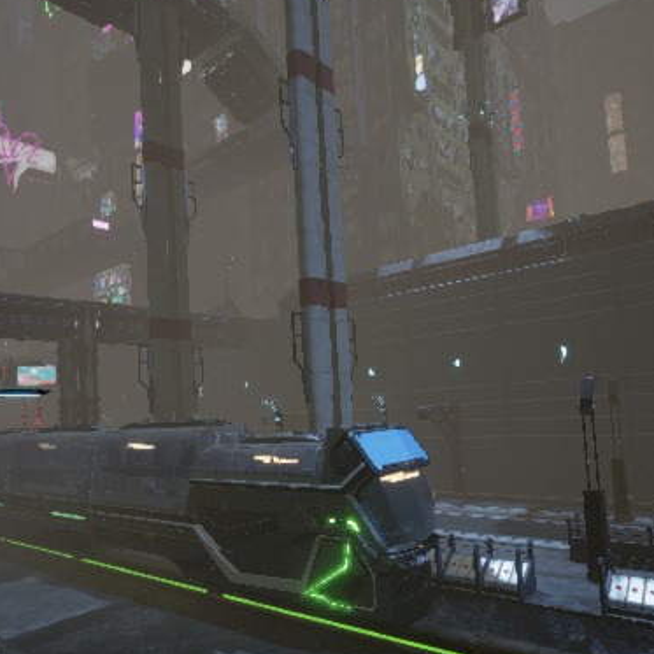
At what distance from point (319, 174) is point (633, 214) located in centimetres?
1543

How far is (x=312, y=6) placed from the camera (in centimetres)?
2422

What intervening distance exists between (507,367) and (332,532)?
18788 mm

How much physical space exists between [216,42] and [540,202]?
51.0 m

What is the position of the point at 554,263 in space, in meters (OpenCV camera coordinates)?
(11.67, -3.13, 28.23)

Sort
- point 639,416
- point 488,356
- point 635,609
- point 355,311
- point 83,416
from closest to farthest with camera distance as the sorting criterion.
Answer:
point 635,609 → point 639,416 → point 488,356 → point 83,416 → point 355,311

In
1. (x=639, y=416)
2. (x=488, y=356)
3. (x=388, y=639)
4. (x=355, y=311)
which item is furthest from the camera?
(x=355, y=311)

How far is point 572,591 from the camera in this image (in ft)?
46.1

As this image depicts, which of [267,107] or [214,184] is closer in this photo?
[267,107]

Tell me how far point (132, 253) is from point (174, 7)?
1347 inches

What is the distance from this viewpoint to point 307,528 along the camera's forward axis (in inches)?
566

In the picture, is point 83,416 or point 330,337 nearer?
point 330,337

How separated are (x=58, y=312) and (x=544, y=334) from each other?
1043 inches

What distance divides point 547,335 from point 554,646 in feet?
60.2

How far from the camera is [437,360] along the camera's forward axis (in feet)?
107

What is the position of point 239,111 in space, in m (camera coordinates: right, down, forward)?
(-5.97, -14.89, 40.83)

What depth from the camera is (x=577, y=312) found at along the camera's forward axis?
27.5m

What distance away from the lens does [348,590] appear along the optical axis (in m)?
13.9

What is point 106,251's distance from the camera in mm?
62246

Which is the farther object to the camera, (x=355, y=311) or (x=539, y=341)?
(x=355, y=311)

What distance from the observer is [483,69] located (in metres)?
36.7

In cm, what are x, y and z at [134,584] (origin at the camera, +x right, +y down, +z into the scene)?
(-738, 999, 2139)

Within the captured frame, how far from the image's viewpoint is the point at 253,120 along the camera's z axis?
41151mm
